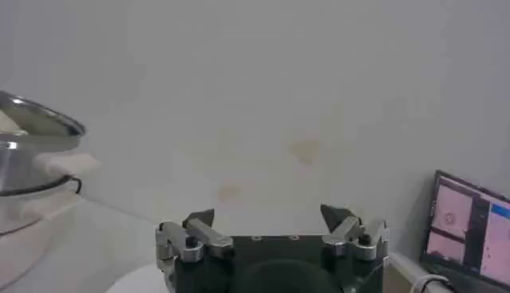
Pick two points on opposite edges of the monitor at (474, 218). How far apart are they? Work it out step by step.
Physical span ≈ 23.0 cm
Opposite edges: (465, 272), (480, 187)
Span in the image = √((480 - 465)² + (272 - 187)²) = 86 px
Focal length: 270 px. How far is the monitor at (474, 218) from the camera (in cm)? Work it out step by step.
Depth = focal length × physical span / span in the image = 270 × 23.0 / 86 = 72.2 cm
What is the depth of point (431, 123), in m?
0.70
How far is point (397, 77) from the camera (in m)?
0.68
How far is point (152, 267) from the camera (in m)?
0.47
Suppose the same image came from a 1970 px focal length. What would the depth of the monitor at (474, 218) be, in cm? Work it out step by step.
Depth = focal length × physical span / span in the image = 1970 × 23.0 / 86 = 526.9 cm
